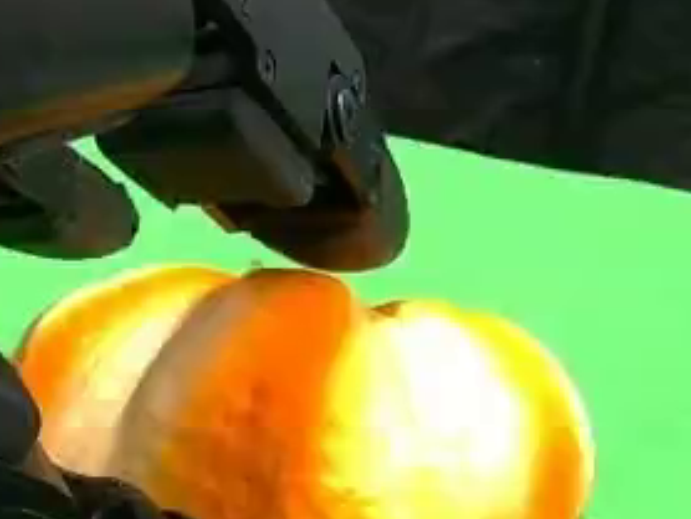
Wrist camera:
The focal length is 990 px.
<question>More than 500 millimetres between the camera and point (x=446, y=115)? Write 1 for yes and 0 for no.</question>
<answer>1</answer>
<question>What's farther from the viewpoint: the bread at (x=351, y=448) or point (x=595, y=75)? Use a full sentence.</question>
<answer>Of the pair the bread at (x=351, y=448) and point (x=595, y=75), the one farther out is point (x=595, y=75).</answer>
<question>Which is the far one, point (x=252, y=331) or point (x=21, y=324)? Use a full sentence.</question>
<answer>When point (x=252, y=331) and point (x=21, y=324) are compared by camera distance, the farther is point (x=21, y=324).</answer>
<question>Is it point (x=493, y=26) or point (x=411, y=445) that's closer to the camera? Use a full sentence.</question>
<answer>Weighing point (x=493, y=26) against point (x=411, y=445) for camera distance, the nearer is point (x=411, y=445).</answer>
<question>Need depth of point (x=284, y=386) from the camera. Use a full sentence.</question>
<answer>The distance from the camera to point (x=284, y=386) is 131 millimetres.</answer>
